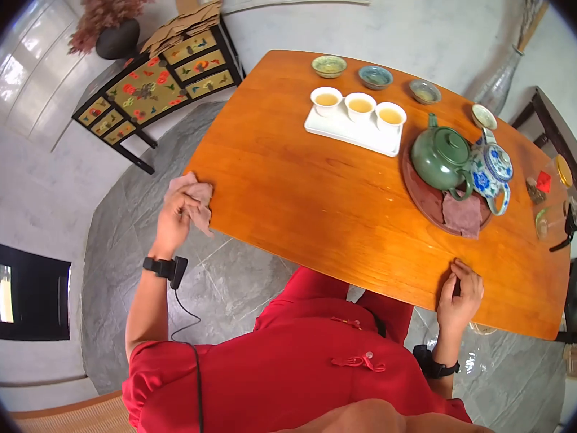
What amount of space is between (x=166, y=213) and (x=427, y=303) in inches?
20.58

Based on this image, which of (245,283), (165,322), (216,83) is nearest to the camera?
(165,322)

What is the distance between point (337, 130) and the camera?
442 millimetres

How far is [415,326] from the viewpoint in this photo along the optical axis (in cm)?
95.4

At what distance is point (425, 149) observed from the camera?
0.341 m

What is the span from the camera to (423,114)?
44.1 centimetres

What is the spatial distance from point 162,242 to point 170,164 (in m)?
1.319

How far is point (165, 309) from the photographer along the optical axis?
0.358 metres

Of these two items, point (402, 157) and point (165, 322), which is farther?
point (402, 157)

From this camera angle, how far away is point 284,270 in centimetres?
112.4

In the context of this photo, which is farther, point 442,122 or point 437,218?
point 442,122

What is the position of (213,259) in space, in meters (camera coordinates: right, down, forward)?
(-0.424, 0.239, 1.183)

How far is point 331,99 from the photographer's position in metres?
0.417

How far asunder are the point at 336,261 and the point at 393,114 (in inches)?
12.39

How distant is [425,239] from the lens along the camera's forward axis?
1.198 feet

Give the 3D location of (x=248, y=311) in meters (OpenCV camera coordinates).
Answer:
(-0.211, 0.494, 1.070)

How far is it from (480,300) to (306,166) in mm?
448

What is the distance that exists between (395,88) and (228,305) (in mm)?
1213

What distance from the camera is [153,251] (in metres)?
0.362

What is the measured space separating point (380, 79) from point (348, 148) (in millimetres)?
246

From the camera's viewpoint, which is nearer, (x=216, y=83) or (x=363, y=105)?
(x=363, y=105)

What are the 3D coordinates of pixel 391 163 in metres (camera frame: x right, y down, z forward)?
(0.213, -0.112, 0.417)

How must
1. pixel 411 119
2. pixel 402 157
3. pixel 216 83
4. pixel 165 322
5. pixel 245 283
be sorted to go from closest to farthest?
pixel 165 322 < pixel 402 157 < pixel 411 119 < pixel 216 83 < pixel 245 283
